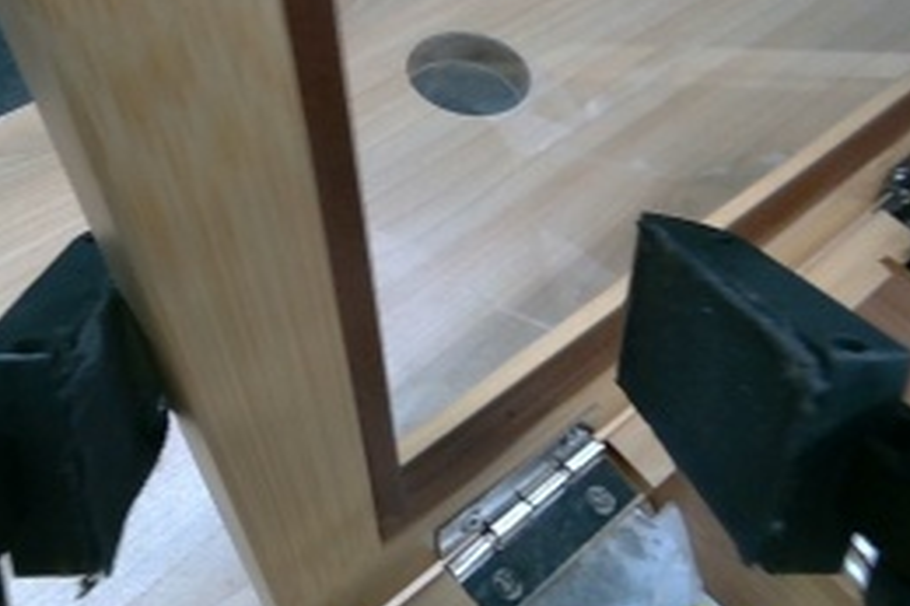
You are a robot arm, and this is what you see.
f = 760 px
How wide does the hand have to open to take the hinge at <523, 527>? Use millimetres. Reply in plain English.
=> The span of the hinge at <523, 527> from edge to edge is 18 mm.
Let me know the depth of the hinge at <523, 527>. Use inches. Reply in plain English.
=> The camera is separated from the hinge at <523, 527> by 5.1 in.
